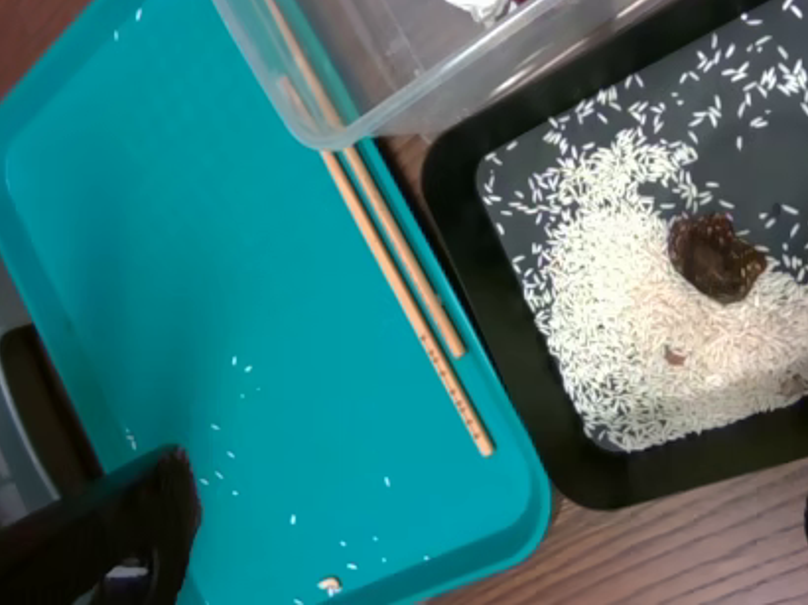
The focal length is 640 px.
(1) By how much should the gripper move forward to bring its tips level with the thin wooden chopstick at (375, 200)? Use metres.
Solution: 0.253 m
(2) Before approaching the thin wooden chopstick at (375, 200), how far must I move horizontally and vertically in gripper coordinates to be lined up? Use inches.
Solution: 2.7 in left, then 1.9 in down
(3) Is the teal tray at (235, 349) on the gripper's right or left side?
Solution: Left
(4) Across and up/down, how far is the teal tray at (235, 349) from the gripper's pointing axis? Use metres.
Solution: 0.168 m left, then 0.153 m down
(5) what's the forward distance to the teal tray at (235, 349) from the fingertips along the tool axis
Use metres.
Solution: 0.265 m
